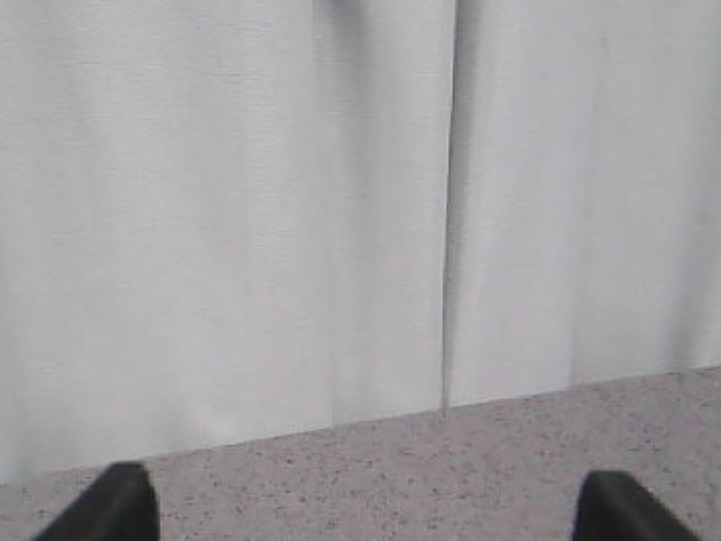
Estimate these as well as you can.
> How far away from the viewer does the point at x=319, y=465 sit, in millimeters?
around 561 millimeters
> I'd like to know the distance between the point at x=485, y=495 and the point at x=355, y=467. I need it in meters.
around 0.074 meters
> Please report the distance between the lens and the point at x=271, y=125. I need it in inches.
around 19.8 inches
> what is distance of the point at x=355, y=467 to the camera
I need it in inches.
around 22.1 inches
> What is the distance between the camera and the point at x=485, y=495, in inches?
around 21.4 inches
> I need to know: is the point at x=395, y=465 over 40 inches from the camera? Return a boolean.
false
